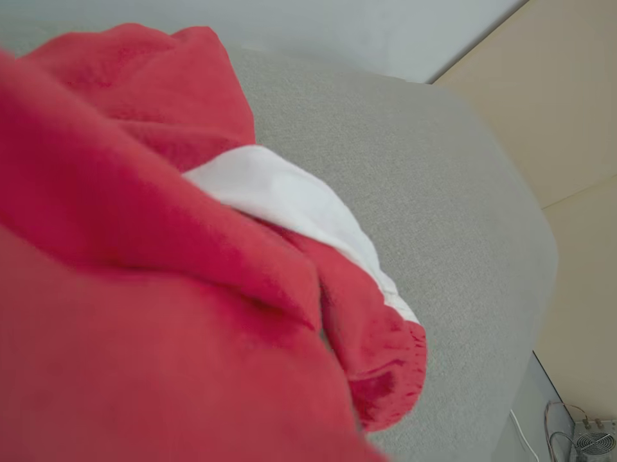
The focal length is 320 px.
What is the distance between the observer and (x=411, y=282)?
0.23 m

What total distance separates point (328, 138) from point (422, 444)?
21.9 cm

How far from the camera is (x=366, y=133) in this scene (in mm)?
295

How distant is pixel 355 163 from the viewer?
0.26m

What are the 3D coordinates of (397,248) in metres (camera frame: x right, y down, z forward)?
(0.065, 0.013, 0.239)

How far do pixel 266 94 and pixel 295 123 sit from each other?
0.03m

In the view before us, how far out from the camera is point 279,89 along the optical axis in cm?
25.5

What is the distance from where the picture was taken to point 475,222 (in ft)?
1.12

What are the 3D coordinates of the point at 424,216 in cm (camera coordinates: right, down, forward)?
(10.0, -1.2, 28.5)

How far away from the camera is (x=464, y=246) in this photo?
0.30m

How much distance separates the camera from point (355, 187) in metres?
0.25

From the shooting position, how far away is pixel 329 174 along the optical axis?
0.24 meters

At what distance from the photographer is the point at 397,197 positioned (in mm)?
273

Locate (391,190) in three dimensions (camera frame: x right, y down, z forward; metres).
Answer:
(0.068, -0.033, 0.272)
